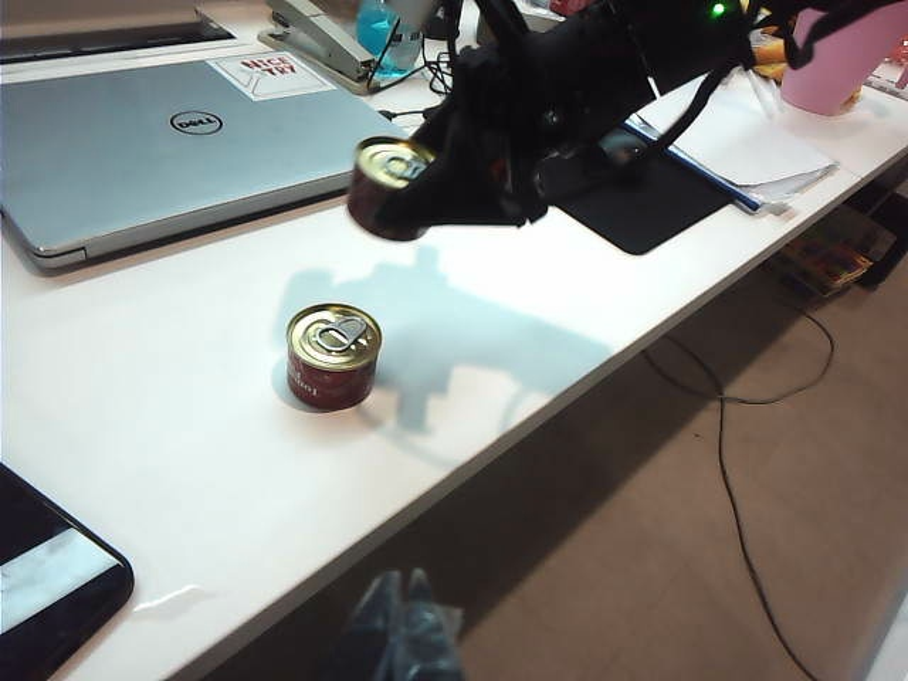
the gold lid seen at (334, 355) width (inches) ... 2.1
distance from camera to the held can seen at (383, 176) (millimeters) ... 349
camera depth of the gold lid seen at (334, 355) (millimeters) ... 361
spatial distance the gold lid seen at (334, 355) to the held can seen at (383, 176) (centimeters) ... 10.2
